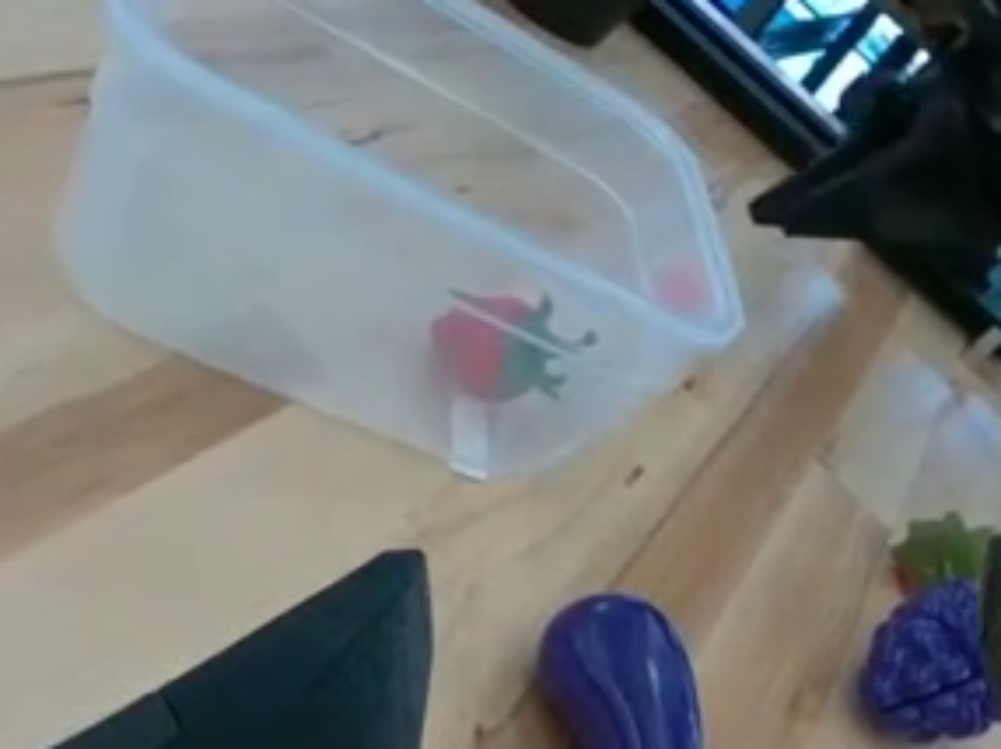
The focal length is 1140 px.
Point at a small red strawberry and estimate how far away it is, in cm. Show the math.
Location: (495, 362)
Endpoints: (430, 343), (566, 353)
Span in the image = √((566 - 430)² + (353 - 343)²) = 136 px
Actual span ≈ 3.4 cm
Depth = focal length · actual span / span in the image = 1140 · 3.4 / 136 = 28.5 cm
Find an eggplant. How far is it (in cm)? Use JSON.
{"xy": [610, 652], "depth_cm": 28.1}
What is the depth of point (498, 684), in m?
0.285
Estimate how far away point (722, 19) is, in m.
0.824
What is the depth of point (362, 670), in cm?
8.4
